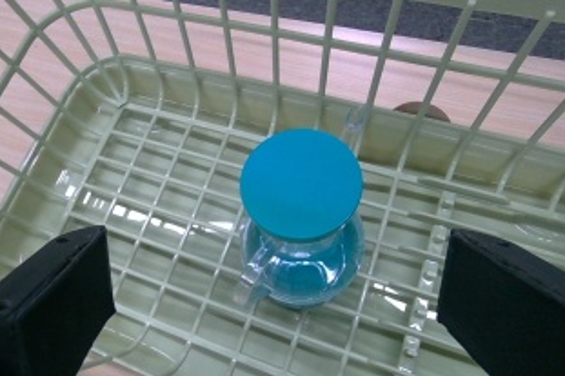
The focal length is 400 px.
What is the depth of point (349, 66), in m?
0.32
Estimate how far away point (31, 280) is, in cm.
7.0
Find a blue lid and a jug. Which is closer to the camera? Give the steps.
Blue lid: pixel (300, 177), depth: about 13.9 cm
Jug: pixel (322, 260), depth: about 17.4 cm
Comparison: 13.9 < 17.4
Answer: blue lid
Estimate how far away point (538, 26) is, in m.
0.17
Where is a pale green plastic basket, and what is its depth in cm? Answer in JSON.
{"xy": [68, 118], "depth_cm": 29.5}
